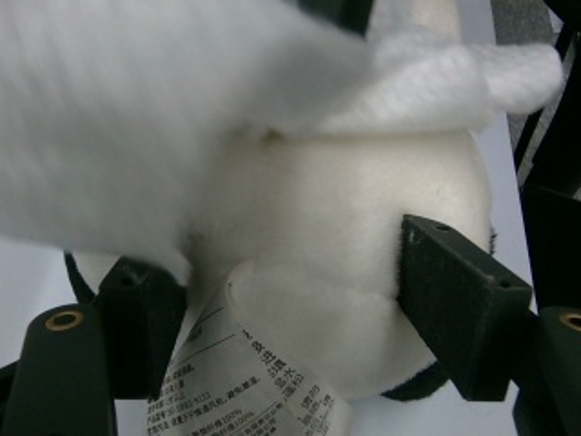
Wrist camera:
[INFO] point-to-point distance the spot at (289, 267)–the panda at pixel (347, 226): 19 millimeters.
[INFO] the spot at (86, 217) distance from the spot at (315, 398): 75 millimeters.
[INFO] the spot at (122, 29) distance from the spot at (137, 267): 45 millimeters.
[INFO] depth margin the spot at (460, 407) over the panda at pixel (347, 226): 76 millimeters.
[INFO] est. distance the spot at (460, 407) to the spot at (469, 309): 132 millimeters.
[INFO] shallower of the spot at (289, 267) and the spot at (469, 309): The spot at (469, 309).
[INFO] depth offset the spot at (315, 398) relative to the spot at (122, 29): 36 millimeters.
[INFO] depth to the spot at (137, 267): 76 millimeters.
